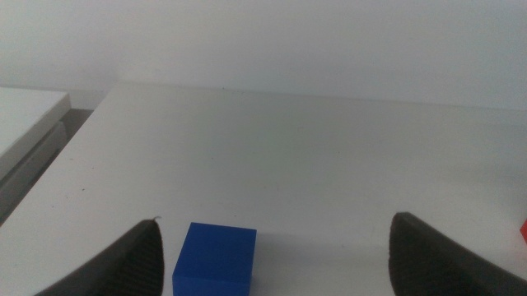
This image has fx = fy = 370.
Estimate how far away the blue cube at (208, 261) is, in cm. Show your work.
True size ≈ 5.1 cm
Edges: (178, 258), (252, 266)
Size in the image = sqrt((252 - 178)^2 + (266 - 258)^2) = 74 px
Depth = focal length * true size / size in the image = 370 * 5.1 / 74 = 25.5 cm
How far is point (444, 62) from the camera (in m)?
0.592
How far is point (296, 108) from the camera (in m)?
0.586
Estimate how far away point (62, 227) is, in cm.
34.0
